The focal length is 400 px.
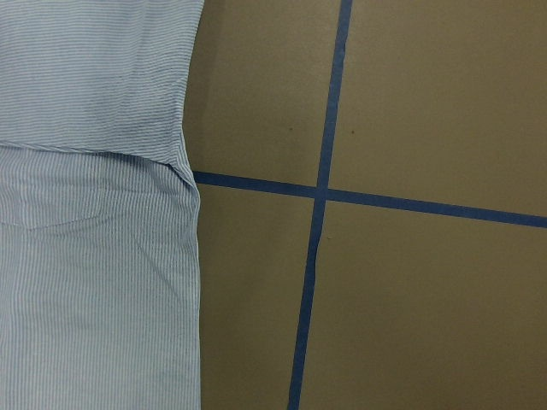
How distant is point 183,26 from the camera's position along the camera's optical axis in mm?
322

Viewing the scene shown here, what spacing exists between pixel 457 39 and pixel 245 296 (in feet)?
0.975

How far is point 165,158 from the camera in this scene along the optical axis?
0.321 m

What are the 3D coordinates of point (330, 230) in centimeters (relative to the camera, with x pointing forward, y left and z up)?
(34.2, -4.8, -2.3)

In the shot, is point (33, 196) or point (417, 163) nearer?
point (33, 196)

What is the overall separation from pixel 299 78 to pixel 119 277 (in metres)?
0.227

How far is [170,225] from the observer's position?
326mm

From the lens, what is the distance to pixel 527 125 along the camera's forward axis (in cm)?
36.0

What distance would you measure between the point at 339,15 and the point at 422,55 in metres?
0.082

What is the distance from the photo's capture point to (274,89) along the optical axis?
0.341 meters

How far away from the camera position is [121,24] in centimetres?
32.5

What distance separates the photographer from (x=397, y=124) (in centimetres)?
35.0

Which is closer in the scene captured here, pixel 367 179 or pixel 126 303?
pixel 126 303

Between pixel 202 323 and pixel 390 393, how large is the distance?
17.4cm

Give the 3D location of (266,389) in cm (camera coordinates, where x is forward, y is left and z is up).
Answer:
(33.5, 0.7, -15.8)

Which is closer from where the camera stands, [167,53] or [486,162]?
[167,53]

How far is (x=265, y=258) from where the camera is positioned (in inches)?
13.27

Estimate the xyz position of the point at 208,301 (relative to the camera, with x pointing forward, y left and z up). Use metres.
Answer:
(0.332, 0.055, -0.082)

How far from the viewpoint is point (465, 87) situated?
35.6 cm

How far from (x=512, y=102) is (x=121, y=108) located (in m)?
0.342

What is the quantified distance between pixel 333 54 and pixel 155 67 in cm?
15.2
